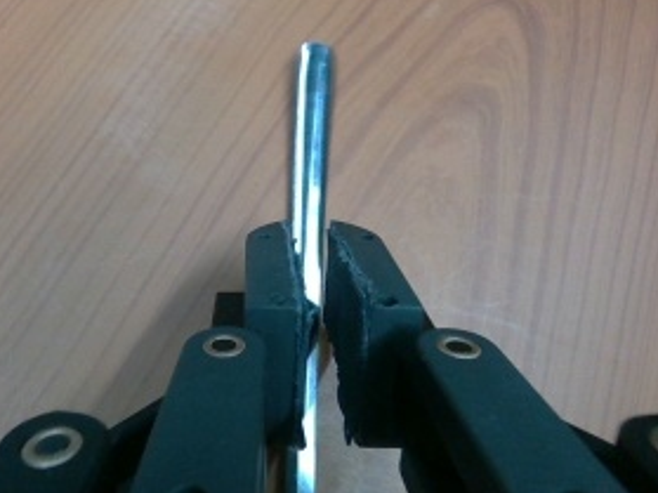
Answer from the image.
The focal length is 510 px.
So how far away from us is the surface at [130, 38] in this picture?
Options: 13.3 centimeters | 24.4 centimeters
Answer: 13.3 centimeters
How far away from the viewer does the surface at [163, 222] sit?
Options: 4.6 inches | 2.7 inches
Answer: 4.6 inches
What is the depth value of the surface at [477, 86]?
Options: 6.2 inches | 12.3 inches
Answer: 6.2 inches
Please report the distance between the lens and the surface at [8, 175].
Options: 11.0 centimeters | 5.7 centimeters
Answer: 11.0 centimeters
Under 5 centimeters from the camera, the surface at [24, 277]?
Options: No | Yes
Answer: No
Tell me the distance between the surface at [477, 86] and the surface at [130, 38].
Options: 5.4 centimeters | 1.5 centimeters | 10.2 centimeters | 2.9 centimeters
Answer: 10.2 centimeters
